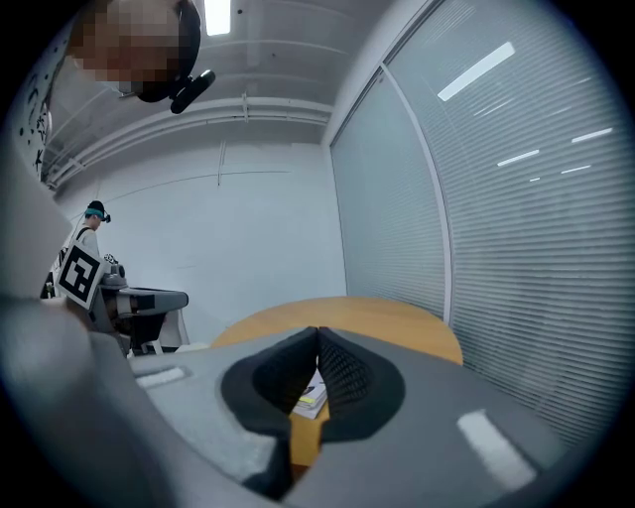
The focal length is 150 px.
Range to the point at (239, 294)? 5.0 feet
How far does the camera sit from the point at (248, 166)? 5.4 feet
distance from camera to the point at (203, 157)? 4.8 feet
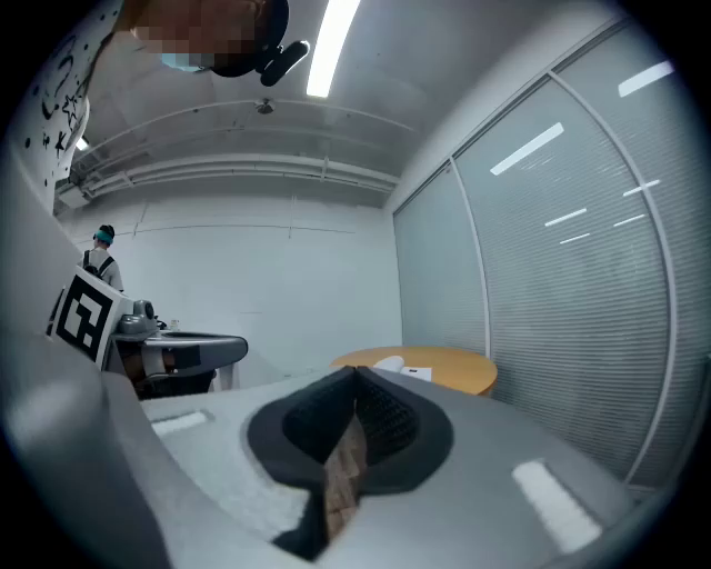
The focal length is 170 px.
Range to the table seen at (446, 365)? 2.8 feet
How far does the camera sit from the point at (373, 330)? 6.9 feet
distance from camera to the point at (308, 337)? 6.2 feet
